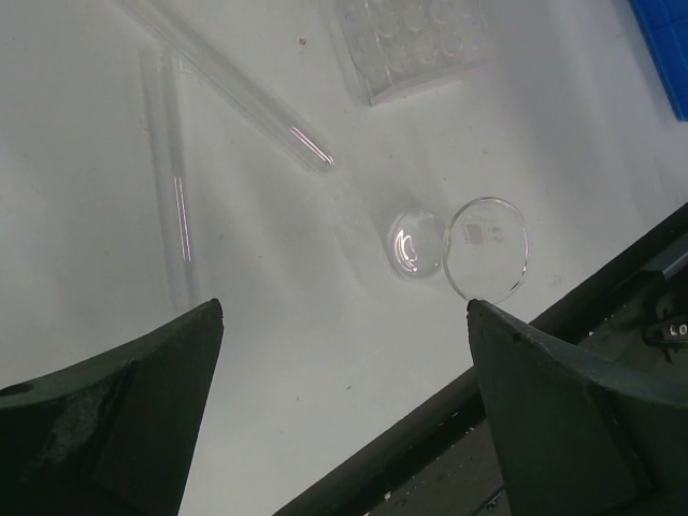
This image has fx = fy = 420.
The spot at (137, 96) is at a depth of 0.218 metres.
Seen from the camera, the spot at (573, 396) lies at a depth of 0.077 metres.
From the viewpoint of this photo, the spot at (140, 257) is 0.224 metres away.
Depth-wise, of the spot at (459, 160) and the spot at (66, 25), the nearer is the spot at (66, 25).
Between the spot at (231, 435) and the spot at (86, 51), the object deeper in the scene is the spot at (231, 435).
